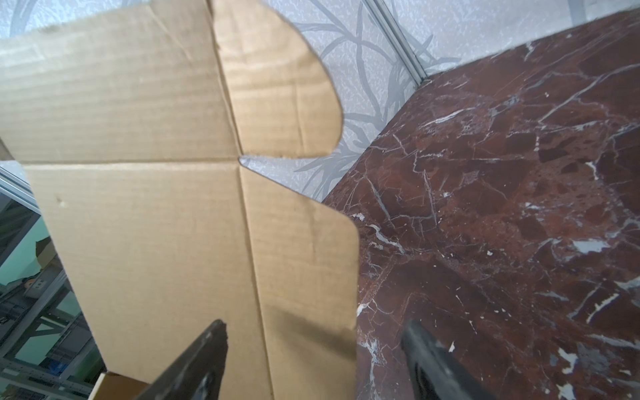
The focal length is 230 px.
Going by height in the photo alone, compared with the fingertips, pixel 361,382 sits lower.
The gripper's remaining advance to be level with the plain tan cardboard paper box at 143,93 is 3.9 cm.
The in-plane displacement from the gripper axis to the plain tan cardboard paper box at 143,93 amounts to 6.6 cm to the left and 8.3 cm up.
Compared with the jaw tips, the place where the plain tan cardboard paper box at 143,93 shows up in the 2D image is higher.
